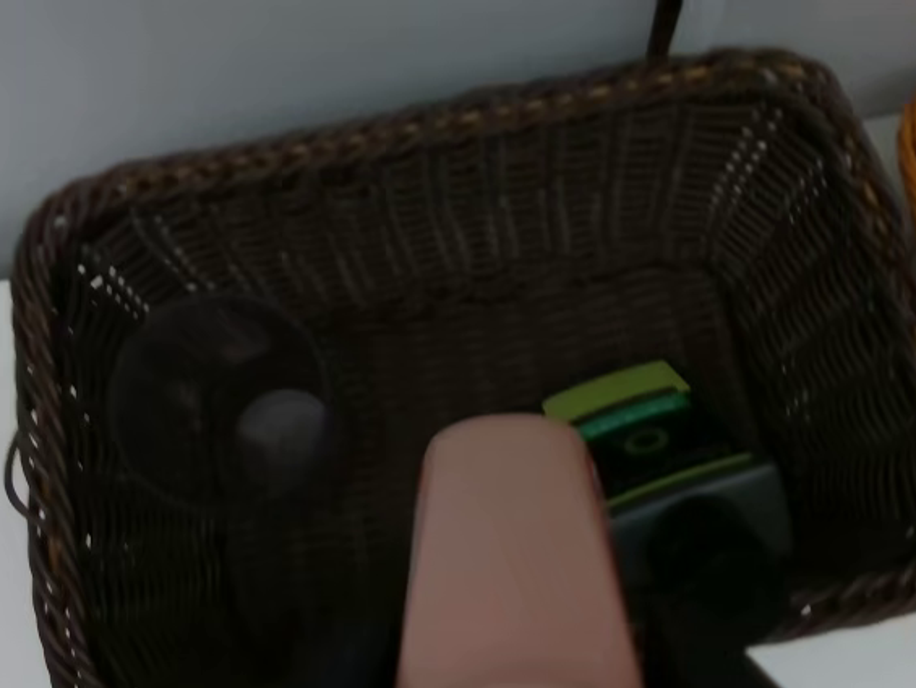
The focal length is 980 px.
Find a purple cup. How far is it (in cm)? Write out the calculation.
Position in the image: (222, 406)
Edge pixels: (109, 417), (332, 393)
Apparent size = sqrt((332 - 109)**2 + (417 - 393)**2) = 224 px
Physical size ~ 9.2 cm
Depth = focal length * physical size / apparent size = 980 * 9.2 / 224 = 40.2 cm
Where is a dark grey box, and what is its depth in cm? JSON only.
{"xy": [686, 485], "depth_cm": 35.2}
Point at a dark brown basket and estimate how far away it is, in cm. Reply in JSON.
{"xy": [879, 211], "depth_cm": 34.8}
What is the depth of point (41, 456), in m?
0.353
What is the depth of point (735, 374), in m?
0.438
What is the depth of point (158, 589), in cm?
38.5
